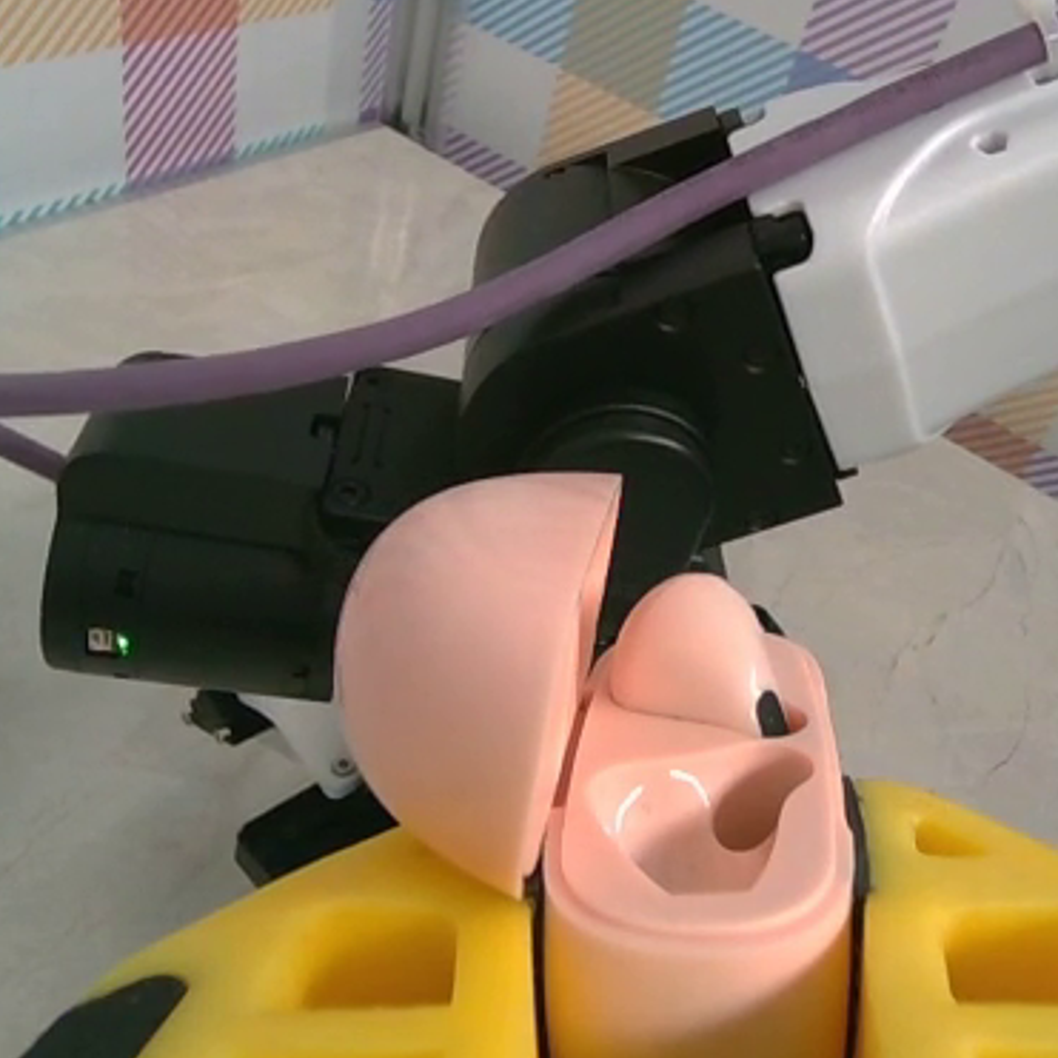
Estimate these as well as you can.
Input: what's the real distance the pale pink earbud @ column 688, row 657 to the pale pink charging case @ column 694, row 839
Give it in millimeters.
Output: 14 mm
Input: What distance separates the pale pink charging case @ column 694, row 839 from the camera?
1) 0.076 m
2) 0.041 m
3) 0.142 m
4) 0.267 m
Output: 1)
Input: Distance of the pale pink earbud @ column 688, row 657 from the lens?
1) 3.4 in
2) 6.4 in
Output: 1)
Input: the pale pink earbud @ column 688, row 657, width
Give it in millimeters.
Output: 12 mm
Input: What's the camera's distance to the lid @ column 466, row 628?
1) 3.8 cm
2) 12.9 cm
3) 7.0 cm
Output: 3)
